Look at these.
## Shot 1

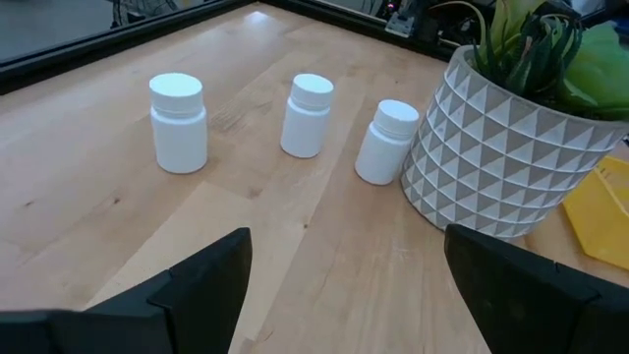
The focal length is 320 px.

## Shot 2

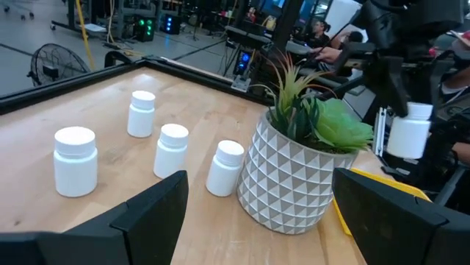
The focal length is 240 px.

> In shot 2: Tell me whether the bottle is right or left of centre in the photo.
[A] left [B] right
[B] right
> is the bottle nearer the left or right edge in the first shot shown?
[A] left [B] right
[A] left
